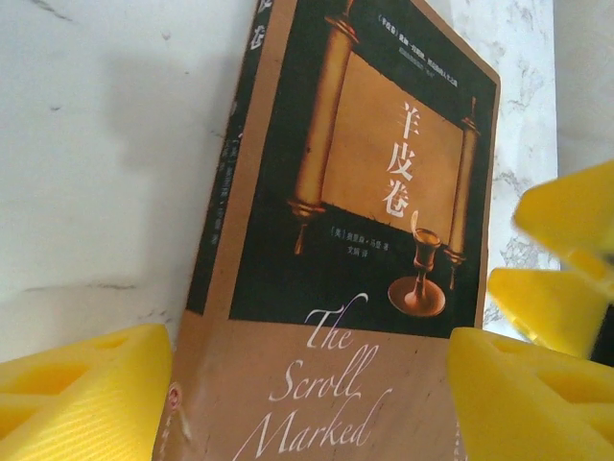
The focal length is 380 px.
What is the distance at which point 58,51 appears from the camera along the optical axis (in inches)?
3.49

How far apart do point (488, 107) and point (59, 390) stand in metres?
0.216

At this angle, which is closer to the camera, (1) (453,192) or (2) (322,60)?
(2) (322,60)

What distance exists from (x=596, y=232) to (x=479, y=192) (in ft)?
0.301

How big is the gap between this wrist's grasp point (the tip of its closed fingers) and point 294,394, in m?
0.039

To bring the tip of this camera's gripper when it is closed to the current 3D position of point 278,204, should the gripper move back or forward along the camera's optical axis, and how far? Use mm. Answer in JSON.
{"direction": "forward", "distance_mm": 23}

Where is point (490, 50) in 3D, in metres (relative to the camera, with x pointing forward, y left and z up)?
(0.248, -0.123, 0.119)

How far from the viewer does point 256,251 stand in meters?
0.113

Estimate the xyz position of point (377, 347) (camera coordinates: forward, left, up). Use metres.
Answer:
(0.150, -0.029, -0.047)

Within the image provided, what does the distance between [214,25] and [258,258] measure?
7.3 centimetres

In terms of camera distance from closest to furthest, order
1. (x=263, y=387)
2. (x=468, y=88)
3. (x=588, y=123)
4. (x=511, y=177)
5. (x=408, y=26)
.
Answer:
(x=263, y=387), (x=408, y=26), (x=468, y=88), (x=511, y=177), (x=588, y=123)

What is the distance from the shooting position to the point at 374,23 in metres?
0.145

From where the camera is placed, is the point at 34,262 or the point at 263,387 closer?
the point at 34,262

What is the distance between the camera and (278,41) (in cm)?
11.7

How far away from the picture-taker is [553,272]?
20.3 centimetres

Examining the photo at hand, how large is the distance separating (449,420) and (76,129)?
197 mm

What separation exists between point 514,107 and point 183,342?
0.286 meters

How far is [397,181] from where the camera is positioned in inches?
6.15

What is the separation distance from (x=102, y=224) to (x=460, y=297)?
0.158 meters

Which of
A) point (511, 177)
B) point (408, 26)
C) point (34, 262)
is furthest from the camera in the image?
point (511, 177)

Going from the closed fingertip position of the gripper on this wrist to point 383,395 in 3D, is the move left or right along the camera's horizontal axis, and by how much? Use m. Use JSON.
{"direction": "right", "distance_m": 0.031}

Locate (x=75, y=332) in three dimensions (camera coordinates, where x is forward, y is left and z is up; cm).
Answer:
(9.4, 5.8, -2.6)

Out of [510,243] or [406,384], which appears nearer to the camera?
[406,384]

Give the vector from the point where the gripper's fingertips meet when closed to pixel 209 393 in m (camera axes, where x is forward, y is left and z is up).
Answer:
(0.009, 0.028, -0.016)

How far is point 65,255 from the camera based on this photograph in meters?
0.092

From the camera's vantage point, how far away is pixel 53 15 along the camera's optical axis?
3.46 inches

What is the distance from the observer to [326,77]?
130 millimetres
